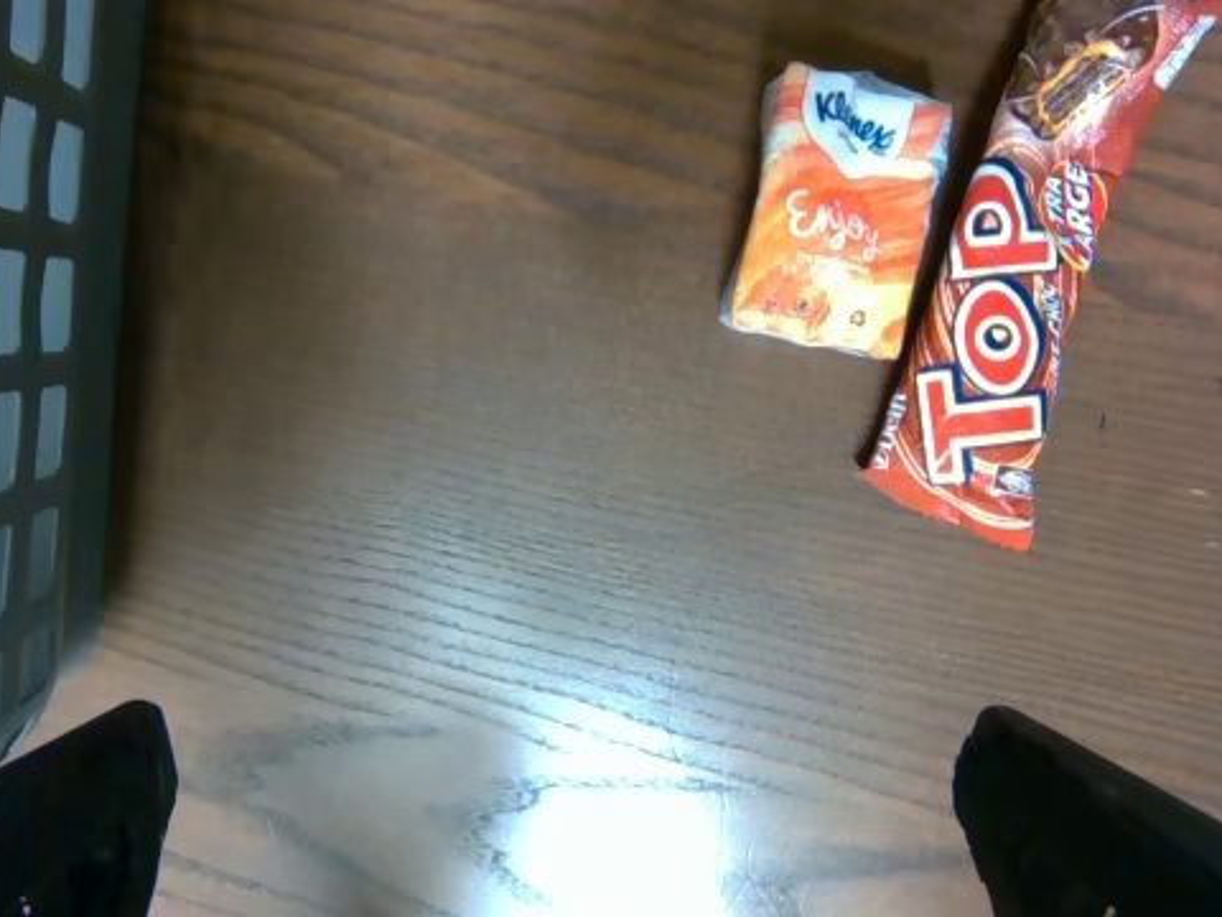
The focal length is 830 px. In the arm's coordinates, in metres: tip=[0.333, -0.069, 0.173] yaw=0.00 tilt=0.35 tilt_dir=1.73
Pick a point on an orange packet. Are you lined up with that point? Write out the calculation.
Orange packet: at (854, 131)
Where the gripper would land: (587, 501)
Offset right in the picture ≈ 0.074 m
Offset up in the picture ≈ 0.111 m
Picture right, in the arm's axes = (cos(yaw), sin(yaw)) = (cos(0.00), sin(0.00)) = (1.000, 0.000)
Picture up, in the arm's axes = (-sin(yaw), cos(yaw)) = (0.000, 1.000)
Move = offset right × picture right + offset up × picture up = 0.074 × (1.000, 0.000) + 0.111 × (0.000, 1.000) = (0.074, 0.111) m
Goal = tip + move = (0.333, -0.069) + (0.074, 0.111) = (0.407, 0.042) m
Distance to move = √(0.074² + 0.111²) = 0.133 m
Lined up (within 0.02 m)? 0.133 ≥ 0.02, so no
